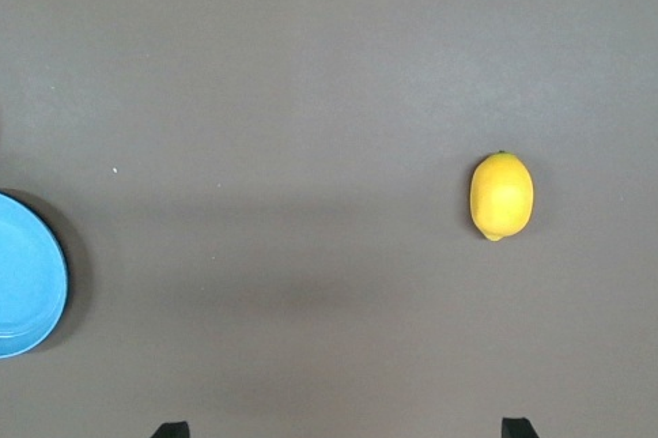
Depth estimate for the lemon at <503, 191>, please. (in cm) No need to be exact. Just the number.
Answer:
51
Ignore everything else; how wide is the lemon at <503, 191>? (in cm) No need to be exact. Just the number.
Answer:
6
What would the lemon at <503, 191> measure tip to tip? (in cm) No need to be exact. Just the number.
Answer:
9
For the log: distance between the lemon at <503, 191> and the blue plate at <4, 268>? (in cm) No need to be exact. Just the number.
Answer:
56
